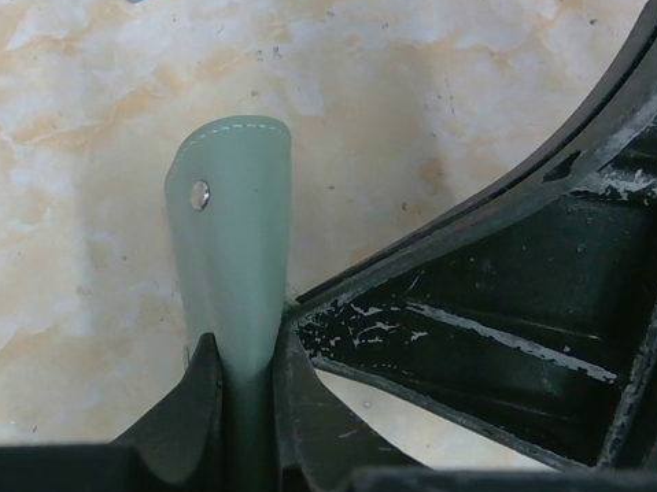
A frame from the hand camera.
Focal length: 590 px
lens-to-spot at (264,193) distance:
12.6 cm
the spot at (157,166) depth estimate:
19.5 cm
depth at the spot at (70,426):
16.9 cm
